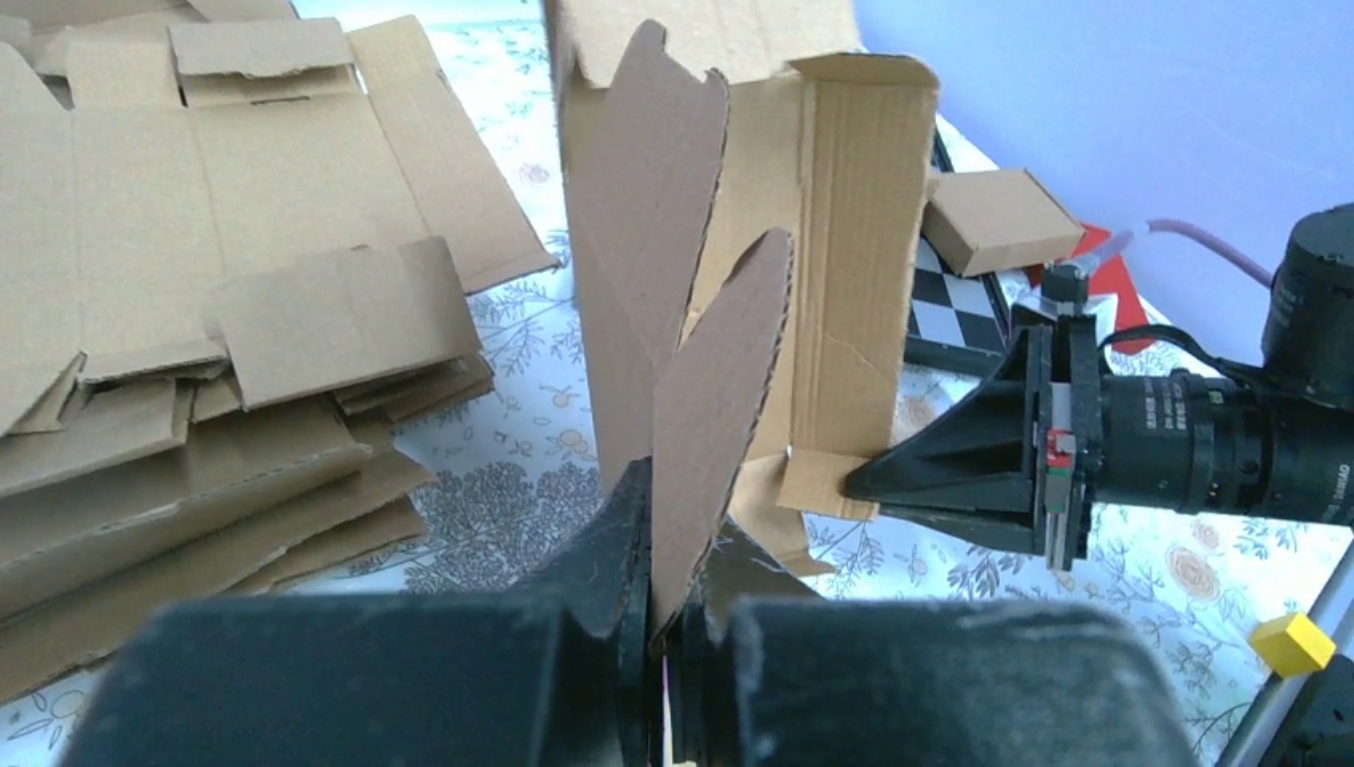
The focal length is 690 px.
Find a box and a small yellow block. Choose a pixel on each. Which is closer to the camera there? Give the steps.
Box: at (998, 227), depth: about 52.3 cm
Small yellow block: at (1290, 643), depth: about 40.2 cm
Depths: 40.2 < 52.3
Answer: small yellow block
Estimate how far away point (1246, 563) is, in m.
0.458
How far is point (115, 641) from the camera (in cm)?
21.3
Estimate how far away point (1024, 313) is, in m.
0.365
